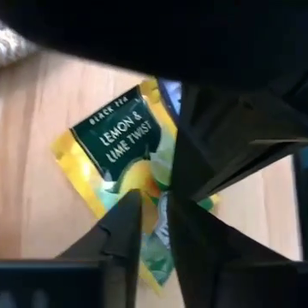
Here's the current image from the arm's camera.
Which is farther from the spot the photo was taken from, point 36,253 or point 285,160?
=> point 285,160
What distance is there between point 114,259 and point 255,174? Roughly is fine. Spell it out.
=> five inches
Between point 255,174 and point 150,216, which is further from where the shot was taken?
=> point 255,174
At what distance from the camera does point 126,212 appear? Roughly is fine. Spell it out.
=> three inches
